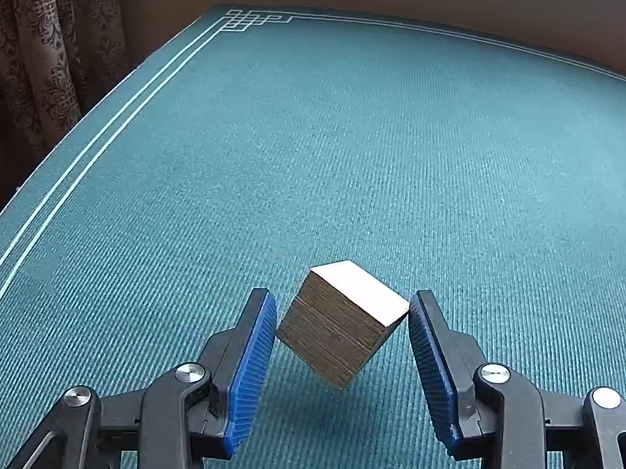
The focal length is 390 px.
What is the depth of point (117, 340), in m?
0.135
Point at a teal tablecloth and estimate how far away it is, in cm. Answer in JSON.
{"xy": [402, 149], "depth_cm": 24.1}
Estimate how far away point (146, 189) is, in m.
0.200
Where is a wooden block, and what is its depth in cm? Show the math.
Pixel: (342, 326)
Endpoints: (300, 286), (378, 350)
Span in pixels = sqrt((378 - 300)^2 + (350 - 286)^2) = 101 px
Real span: about 3.2 cm
Depth = focal length * real span / span in pixels = 390 * 3.2 / 101 = 12.4 cm
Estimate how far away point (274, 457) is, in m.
0.110
